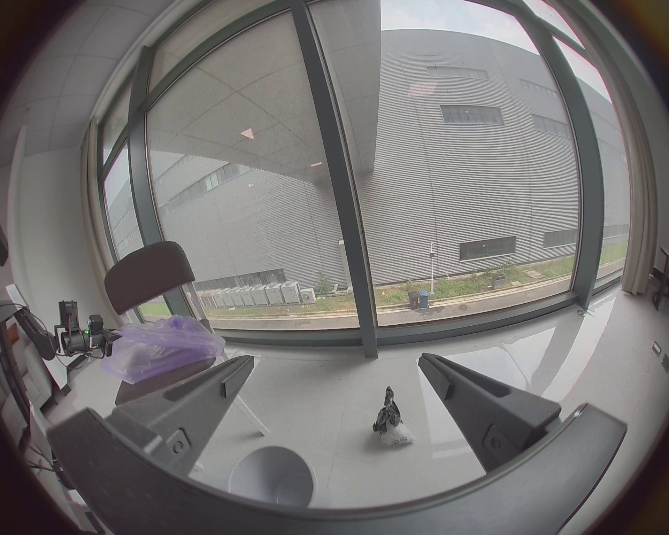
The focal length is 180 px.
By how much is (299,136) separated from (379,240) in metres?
0.60

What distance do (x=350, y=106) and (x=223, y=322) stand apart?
1565 millimetres

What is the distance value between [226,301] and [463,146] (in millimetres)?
1603

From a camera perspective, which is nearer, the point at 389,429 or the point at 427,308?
the point at 389,429

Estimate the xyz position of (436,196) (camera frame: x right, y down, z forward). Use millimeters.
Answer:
(436, -302, 671)

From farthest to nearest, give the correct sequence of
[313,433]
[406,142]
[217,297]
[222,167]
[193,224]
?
[217,297] → [193,224] → [222,167] → [406,142] → [313,433]

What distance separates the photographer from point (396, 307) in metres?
0.88

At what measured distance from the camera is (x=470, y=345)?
28.07 inches

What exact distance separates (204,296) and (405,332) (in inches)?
55.34

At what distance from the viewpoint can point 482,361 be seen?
608 mm

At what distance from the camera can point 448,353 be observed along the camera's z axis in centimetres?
72.0

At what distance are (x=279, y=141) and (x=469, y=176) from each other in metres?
0.86

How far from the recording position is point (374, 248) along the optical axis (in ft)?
2.65

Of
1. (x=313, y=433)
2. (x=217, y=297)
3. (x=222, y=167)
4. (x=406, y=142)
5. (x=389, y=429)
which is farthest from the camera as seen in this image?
(x=217, y=297)

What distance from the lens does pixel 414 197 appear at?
69.5 cm

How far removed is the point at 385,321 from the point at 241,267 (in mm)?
879

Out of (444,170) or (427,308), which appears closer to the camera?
(444,170)

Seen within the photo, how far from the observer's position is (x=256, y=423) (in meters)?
0.51

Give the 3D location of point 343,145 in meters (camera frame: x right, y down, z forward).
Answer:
(0.038, -0.441, 0.578)

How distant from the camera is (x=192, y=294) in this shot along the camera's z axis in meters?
0.67

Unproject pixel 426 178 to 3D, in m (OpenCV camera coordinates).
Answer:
(0.388, -0.374, 0.655)

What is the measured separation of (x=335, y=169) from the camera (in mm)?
593

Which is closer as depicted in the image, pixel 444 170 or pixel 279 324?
pixel 444 170
